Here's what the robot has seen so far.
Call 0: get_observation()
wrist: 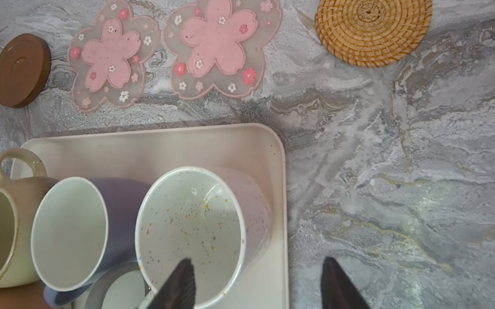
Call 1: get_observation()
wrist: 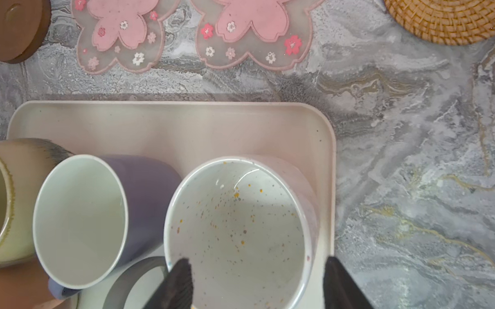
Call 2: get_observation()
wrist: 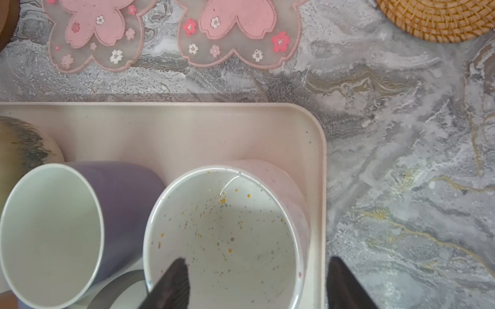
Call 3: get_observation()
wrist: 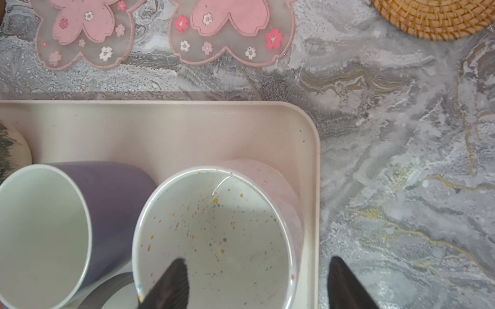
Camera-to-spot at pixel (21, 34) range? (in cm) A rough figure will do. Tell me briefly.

That's 30 centimeters.

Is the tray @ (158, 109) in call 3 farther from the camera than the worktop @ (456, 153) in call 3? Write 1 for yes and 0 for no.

1

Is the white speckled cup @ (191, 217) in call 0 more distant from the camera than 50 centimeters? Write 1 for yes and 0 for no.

0

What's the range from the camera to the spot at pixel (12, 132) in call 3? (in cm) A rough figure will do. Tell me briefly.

28 centimeters.

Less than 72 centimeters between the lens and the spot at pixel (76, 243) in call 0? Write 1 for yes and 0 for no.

1

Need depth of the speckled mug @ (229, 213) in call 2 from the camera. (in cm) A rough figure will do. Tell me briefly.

Its depth is about 24 centimeters.

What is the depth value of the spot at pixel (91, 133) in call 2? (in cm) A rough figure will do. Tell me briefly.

Maybe 29 centimeters.

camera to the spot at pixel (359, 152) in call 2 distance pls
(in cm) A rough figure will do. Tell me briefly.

About 22 centimeters.

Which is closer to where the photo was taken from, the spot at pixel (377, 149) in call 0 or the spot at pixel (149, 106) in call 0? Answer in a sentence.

The spot at pixel (377, 149) in call 0 is closer to the camera.

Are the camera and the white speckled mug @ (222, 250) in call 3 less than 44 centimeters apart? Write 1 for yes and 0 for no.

1

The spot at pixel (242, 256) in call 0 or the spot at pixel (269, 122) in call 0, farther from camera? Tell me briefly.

The spot at pixel (269, 122) in call 0 is further.

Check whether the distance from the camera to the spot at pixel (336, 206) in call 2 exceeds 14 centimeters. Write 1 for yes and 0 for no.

1

